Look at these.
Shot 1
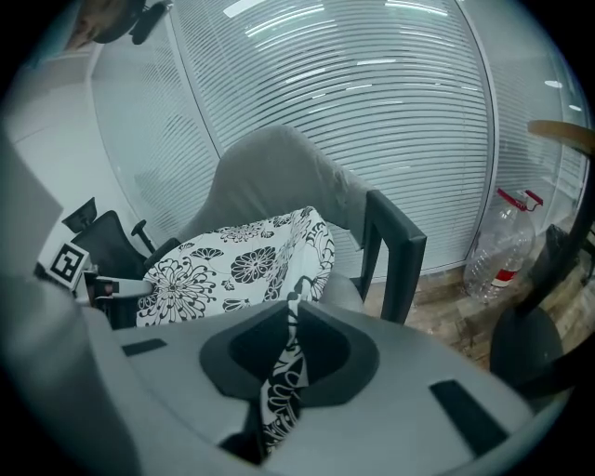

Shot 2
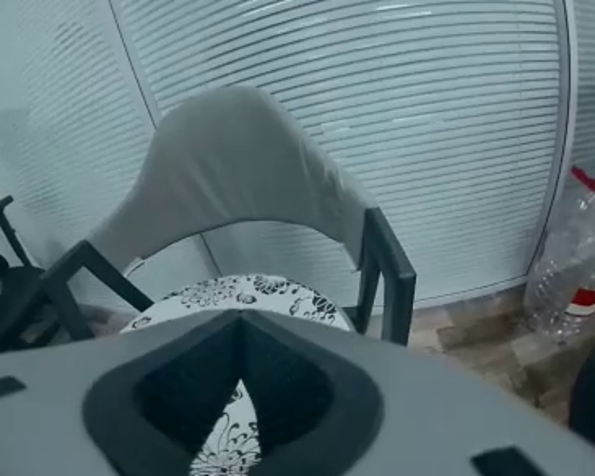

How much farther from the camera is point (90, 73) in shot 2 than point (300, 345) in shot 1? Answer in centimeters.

30.9 cm

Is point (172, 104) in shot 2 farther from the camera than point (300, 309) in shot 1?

yep

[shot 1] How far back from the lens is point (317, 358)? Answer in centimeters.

about 8.0 cm

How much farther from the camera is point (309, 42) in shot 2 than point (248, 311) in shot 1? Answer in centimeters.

32.7 cm

